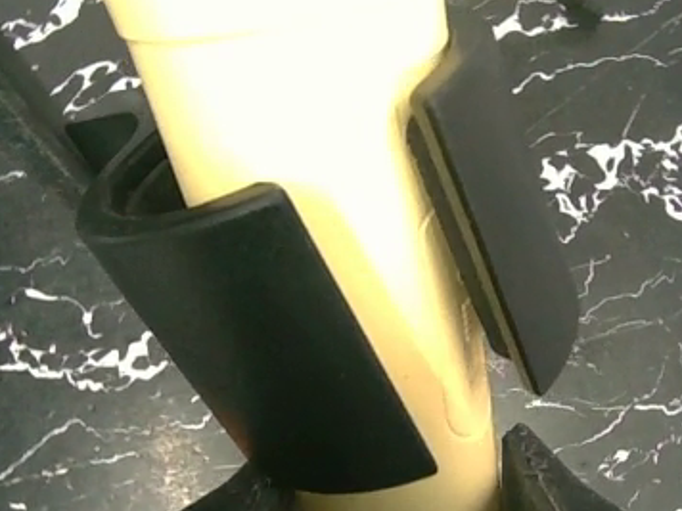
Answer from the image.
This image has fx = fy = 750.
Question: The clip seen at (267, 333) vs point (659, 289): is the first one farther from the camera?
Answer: No

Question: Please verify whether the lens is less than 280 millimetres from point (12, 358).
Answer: No

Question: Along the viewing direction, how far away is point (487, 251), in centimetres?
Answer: Maybe 9.4 centimetres.

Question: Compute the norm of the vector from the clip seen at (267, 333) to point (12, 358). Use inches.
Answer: 15.4 inches

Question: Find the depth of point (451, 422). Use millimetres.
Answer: It's roughly 105 millimetres from the lens.

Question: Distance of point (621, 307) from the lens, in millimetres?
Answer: Roughly 417 millimetres from the viewpoint.

